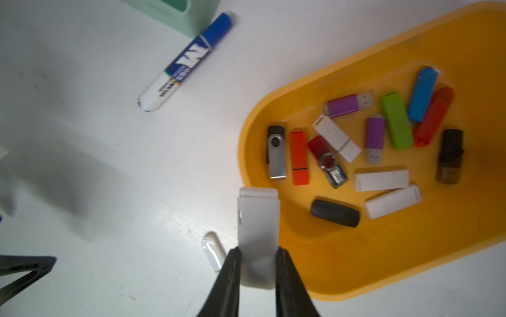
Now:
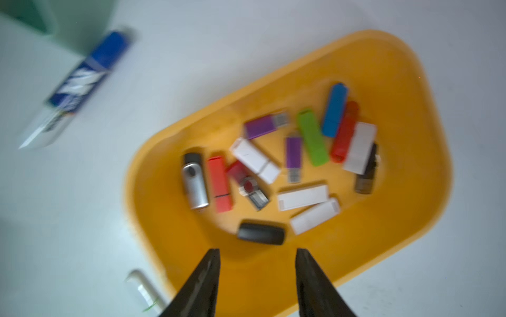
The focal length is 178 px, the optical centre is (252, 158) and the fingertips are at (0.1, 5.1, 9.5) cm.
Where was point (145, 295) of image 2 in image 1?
[217, 257]
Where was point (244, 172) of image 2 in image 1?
[325, 148]
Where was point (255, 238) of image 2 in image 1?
[328, 217]
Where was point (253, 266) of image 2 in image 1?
[324, 245]
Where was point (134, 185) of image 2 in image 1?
[245, 143]
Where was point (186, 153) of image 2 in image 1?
[270, 125]
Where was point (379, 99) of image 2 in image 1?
[476, 83]
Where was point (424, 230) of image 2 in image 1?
out of view
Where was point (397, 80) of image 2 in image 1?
out of view
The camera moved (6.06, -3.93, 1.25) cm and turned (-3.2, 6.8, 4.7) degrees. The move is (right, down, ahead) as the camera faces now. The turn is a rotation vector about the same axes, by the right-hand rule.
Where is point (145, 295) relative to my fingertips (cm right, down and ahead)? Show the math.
Match in image 1: (217, 257)
Lens distortion: small
Corrected for the turn = (217, 257) rotated by (3.2, -6.8, -4.7) degrees = (204, 250)
Disparity in x = 204 − 145 = 59 px
Pixels from centre = 204 − 252 = -48 px
Depth = (focal length × move right − pixels from centre × move ahead) ÷ disparity = (178 × 6.06 − (-48) × 1.25) ÷ 59 = (1078.68 − (-60)) ÷ 59 = 1138.68 ÷ 59 = 19.3 cm
Right of the camera ≈ -11.7 cm
Down from the camera ≈ 13.9 cm
From the fingertips = (right, down, depth) − fingertips = (-11.7, 13.9, 19.3) − (0.1, 5.1, 9.5) = (-11.8, 8.8, 9.8) cm
Between the fingers? no
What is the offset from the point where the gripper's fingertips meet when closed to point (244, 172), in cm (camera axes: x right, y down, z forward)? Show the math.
Match in image 1: (325, 148)
Lens distortion: small
Corrected for the turn = (325, 148) rotated by (3.2, -6.8, -4.7) degrees = (300, 134)
Disparity in x = 300 − 244 = 56 px
Pixels from centre = 300 − 252 = 48 px
Depth = (focal length × move right − pixels from centre × move ahead) ÷ disparity = (178 × 6.06 − 48 × 1.25) ÷ 56 = (1078.68 − 60) ÷ 56 = 1018.68 ÷ 56 = 18.2 cm
Right of the camera = (x − centre x) × depth ÷ focal length = (244 − 252) × 18.2 ÷ 178 = -0.8 cm
Down from the camera = (y − centre y) × depth ÷ focal length = (172 − 158) × 18.2 ÷ 178 = 1.4 cm
From the fingertips = (right, down, depth) − fingertips = (-0.8, 1.4, 18.2) − (0.1, 5.1, 9.5) = (-0.9, -3.7, 8.7) cm
Between the fingers? no
